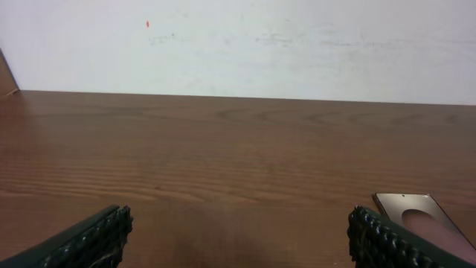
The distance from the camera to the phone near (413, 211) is 31.9 cm.
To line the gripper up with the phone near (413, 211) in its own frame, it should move 23.2 cm to the right and 16.0 cm down.
